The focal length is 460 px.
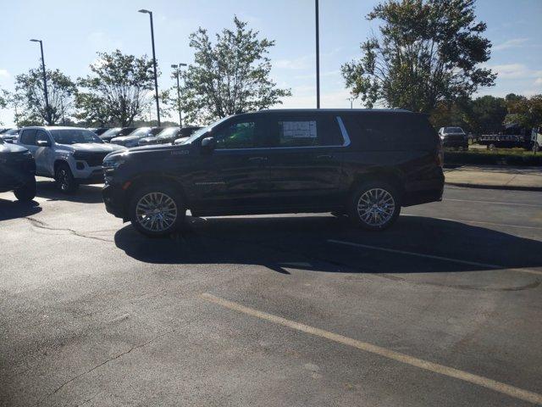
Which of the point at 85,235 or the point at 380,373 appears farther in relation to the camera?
the point at 85,235

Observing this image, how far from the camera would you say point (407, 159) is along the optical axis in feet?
26.6

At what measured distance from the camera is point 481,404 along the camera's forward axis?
299 centimetres

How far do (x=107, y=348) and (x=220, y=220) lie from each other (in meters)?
5.40

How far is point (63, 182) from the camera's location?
42.8ft

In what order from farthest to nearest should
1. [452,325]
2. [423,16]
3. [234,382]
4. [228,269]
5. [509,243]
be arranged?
[423,16] → [509,243] → [228,269] → [452,325] → [234,382]

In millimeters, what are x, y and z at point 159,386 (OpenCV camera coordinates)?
(-769, 1260, 3207)

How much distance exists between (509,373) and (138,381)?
8.68 feet

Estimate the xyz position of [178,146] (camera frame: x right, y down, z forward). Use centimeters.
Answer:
(-152, -94, 761)

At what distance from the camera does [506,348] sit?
3.73m

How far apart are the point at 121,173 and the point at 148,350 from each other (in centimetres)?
444

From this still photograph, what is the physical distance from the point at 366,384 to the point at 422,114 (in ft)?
20.3

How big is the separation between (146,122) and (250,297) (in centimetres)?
4293

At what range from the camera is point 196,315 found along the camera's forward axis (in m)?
4.43

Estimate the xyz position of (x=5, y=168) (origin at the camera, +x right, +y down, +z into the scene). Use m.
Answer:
(-6.18, -0.82, 10.82)

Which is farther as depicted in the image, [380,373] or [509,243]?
[509,243]

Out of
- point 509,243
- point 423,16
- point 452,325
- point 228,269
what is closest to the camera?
point 452,325

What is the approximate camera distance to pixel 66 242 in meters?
7.28

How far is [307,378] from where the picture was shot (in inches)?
130

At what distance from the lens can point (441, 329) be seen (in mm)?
4090

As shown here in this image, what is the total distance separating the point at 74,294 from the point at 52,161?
9.47m

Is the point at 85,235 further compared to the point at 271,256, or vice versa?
the point at 85,235

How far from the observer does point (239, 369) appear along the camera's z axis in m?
3.43
